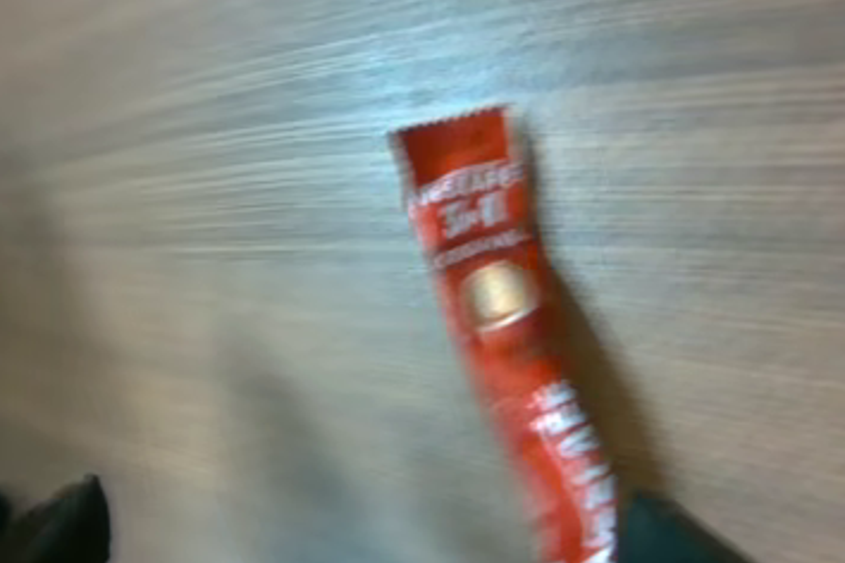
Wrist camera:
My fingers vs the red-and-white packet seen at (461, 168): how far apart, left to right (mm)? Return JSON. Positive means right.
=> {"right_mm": 26}
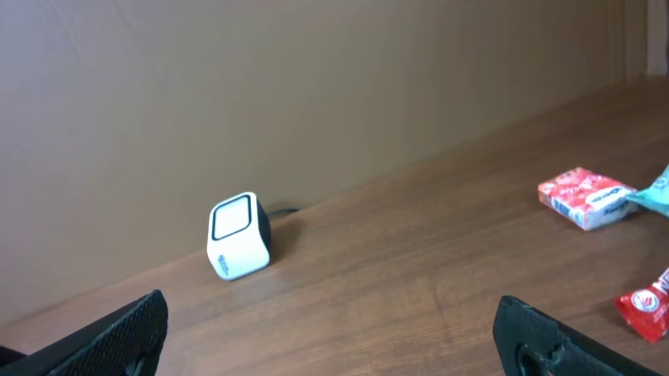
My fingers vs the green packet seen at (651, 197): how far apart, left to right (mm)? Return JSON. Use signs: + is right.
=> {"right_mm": 284}
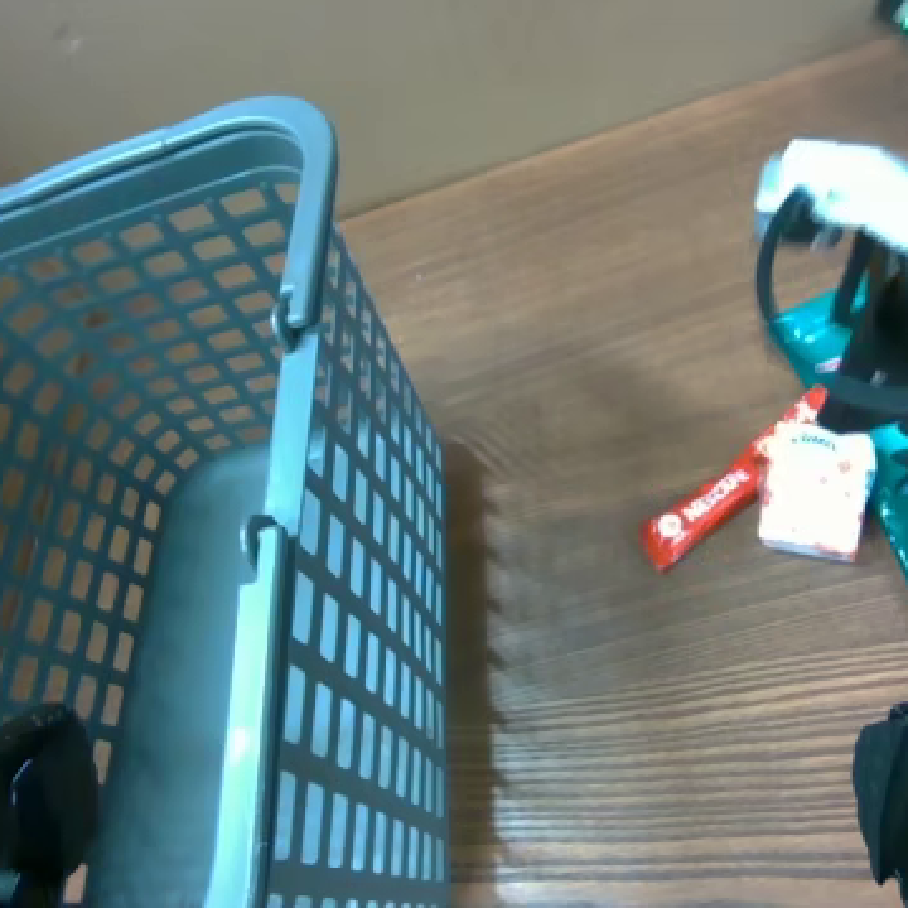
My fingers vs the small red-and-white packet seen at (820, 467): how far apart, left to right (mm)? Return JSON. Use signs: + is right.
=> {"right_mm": 194}
